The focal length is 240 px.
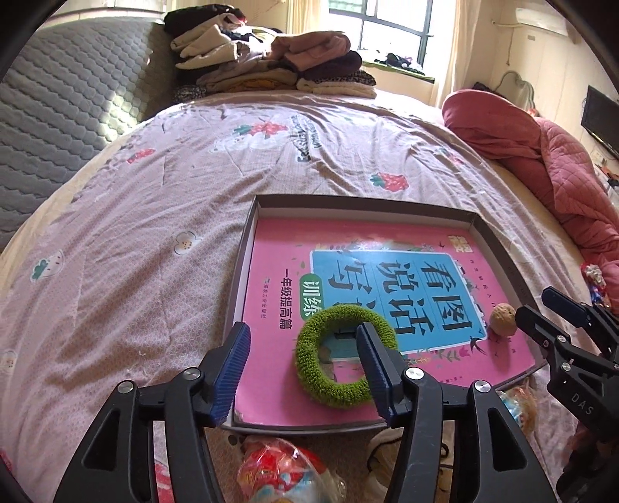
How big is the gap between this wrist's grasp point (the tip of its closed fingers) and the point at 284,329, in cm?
5.6

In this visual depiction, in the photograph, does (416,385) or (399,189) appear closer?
(416,385)

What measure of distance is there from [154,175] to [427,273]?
0.43 metres

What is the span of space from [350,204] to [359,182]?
0.10 m

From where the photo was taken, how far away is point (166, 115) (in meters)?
0.56

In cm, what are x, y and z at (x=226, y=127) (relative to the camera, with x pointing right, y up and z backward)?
(-18.2, 31.5, -45.8)

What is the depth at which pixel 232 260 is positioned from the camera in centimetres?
22.6

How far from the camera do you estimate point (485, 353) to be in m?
0.17

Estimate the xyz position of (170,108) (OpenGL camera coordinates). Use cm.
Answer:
(-49.3, 57.0, -62.7)

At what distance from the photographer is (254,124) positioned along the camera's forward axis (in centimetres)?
46.9

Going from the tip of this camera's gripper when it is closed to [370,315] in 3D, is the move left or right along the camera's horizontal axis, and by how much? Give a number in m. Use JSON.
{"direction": "right", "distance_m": 0.049}

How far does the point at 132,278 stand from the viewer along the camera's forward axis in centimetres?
19.2

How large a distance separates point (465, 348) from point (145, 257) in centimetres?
32.7

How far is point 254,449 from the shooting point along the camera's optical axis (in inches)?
3.76

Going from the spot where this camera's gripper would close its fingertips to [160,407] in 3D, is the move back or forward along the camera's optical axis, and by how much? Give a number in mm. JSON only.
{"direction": "back", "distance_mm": 70}

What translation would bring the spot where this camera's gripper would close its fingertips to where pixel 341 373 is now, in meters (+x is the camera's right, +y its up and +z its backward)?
(0.026, -0.044, -0.029)

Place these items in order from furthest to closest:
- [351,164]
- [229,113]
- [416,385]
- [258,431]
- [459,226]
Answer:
[229,113], [351,164], [459,226], [258,431], [416,385]

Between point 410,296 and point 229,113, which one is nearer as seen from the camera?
point 410,296

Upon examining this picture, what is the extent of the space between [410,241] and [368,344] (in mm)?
200

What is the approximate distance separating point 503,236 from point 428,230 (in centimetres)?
16.3

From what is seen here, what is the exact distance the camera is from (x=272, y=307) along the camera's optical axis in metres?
0.20

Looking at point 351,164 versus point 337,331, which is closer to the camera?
point 337,331

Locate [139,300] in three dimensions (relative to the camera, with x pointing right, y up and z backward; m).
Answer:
(-0.154, -0.033, -0.181)

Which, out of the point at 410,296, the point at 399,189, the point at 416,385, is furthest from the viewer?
the point at 399,189

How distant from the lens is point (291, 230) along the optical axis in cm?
25.8

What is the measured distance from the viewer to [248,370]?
0.511 feet

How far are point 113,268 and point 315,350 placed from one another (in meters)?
0.23
